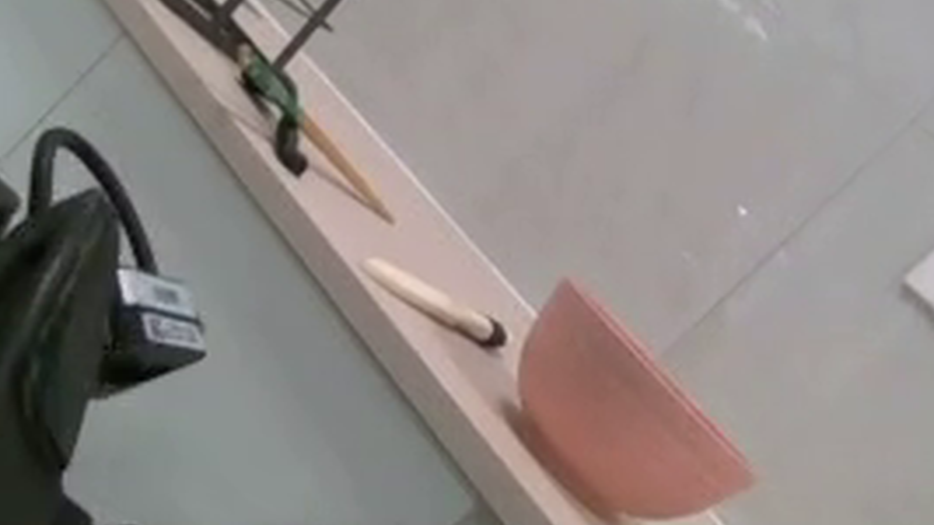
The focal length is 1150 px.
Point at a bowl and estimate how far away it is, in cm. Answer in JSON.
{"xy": [631, 428], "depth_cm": 55.8}
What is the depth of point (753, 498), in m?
1.071
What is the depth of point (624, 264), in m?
1.209
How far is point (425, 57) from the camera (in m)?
1.412
